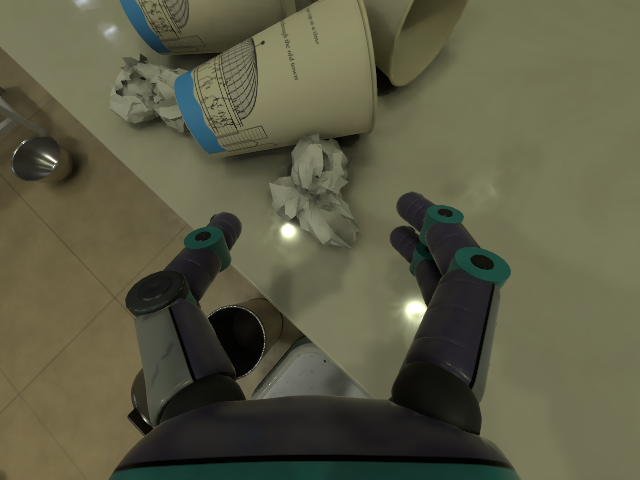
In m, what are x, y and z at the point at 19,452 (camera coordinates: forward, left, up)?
(1.063, 1.384, -0.979)

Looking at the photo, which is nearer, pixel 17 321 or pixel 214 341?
pixel 214 341

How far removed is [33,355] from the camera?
1.14 m

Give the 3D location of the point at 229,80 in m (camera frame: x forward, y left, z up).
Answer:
(0.148, 0.058, 0.102)

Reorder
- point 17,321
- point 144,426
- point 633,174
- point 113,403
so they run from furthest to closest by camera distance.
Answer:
point 17,321
point 113,403
point 144,426
point 633,174

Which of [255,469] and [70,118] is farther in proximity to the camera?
[70,118]

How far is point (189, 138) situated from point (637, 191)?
399 millimetres

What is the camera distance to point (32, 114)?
1383 mm

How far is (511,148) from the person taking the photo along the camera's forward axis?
20.8cm

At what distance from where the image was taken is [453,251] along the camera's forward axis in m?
0.08

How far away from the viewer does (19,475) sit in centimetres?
104.6

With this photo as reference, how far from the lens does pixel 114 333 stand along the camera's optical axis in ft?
3.77

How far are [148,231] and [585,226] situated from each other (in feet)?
5.08

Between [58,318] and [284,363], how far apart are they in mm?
1221

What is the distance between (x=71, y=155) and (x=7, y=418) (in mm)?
1351

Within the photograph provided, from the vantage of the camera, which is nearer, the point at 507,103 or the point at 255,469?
the point at 255,469

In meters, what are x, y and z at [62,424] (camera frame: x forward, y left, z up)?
(1.080, 1.205, -0.864)

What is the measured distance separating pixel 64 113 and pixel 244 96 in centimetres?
203.4

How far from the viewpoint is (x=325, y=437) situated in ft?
0.11

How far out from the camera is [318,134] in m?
0.17

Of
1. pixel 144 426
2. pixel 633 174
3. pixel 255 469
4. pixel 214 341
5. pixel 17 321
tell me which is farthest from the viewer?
pixel 17 321

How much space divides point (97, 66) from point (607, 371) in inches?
20.54

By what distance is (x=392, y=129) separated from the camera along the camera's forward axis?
213mm
